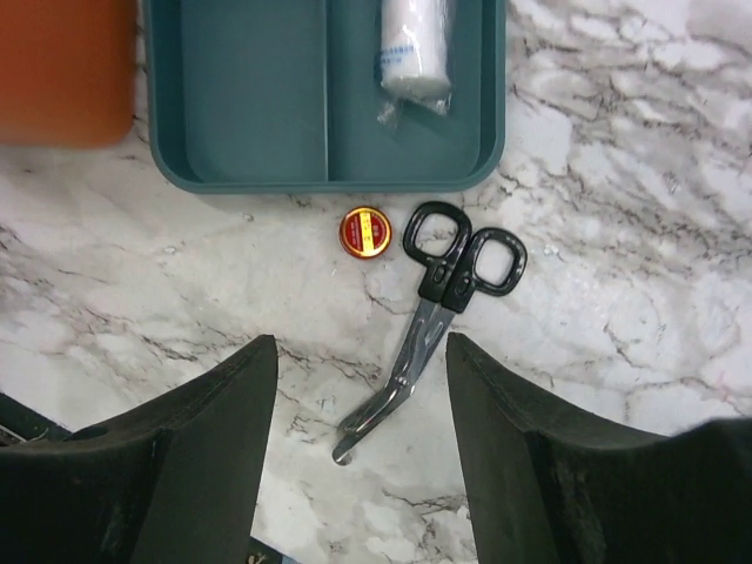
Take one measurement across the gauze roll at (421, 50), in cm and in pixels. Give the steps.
True size ≈ 2.8 cm
Edges: (382, 50), (447, 51)
Size in the image = √((447 − 382)² + (51 − 50)²) = 65 px
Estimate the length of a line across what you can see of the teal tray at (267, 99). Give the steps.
True size ≈ 15.6 cm
Edges: (149, 96), (503, 96)
Size in the image = 503 − 149 = 354 px
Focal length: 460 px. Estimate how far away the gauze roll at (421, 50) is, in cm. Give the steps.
Distance from the camera = focal length × true size / size in the image = 460 × 2.8 / 65 = 19.8 cm
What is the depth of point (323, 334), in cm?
23.9
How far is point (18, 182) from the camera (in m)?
0.233
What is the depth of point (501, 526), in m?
0.083
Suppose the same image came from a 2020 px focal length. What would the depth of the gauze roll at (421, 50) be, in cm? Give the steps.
Distance from the camera = focal length × true size / size in the image = 2020 × 2.8 / 65 = 87.0 cm
